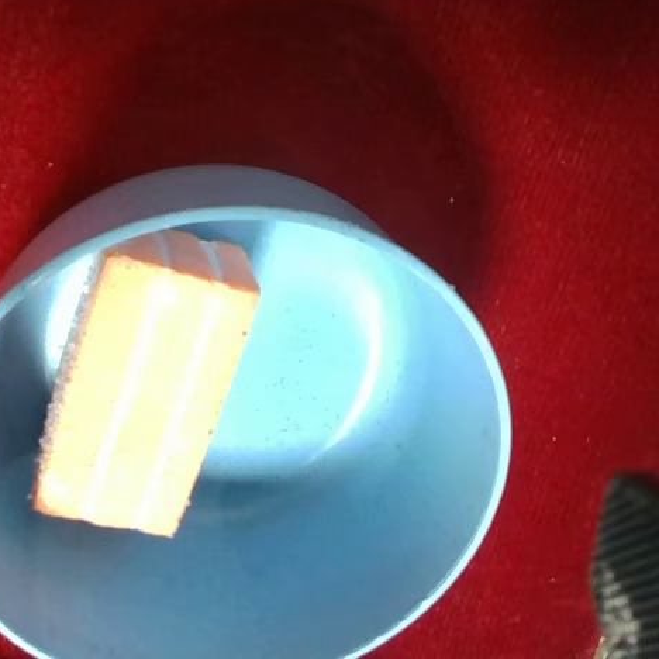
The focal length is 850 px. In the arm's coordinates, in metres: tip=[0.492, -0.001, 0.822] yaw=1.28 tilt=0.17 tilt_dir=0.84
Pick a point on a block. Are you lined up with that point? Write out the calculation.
Block: pixel (148, 385)
Spot straight below the gripper: (228, 331)
Offset right in the image ~ -0.017 m
Offset up in the image ~ -0.011 m
Image right, in the arm's axes = (cos(yaw), sin(yaw)) = (cos(1.28), sin(1.28)) = (0.287, 0.958)
Image up, in the arm's axes = (-sin(yaw), cos(yaw)) = (-0.958, 0.287)
Move = offset right * image right + offset up * image up = -0.017 * (0.287, 0.958) + (-0.011) * (-0.958, 0.287) = (0.006, -0.019) m
New position = tip + move = (0.492, -0.001) + (0.006, -0.019) = (0.498, -0.020) m
Length of the move = sqrt(0.006**2 + (-0.019)**2) = 0.01992 m
Lined up (within 0.02 m)? 0.01992 < 0.02, so yes
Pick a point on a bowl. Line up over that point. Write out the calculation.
Bowl: pixel (465, 407)
Spot straight below the gripper: (228, 331)
Offset right in the image ~ 0.050 m
Offset up in the image ~ -0.017 m
Image right, in the arm's axes = (cos(yaw), sin(yaw)) = (cos(1.28), sin(1.28)) = (0.287, 0.958)
Image up, in the arm's axes = (-sin(yaw), cos(yaw)) = (-0.958, 0.287)
Move = offset right * image right + offset up * image up = 0.050 * (0.287, 0.958) + (-0.017) * (-0.958, 0.287) = (0.031, 0.043) m
New position = tip + move = (0.492, -0.001) + (0.031, 0.043) = (0.523, 0.042) m
Length of the move = sqrt(0.031**2 + 0.043**2) = 0.053 m
Lined up already (within 0.02 m)? 0.053 >= 0.02, so no
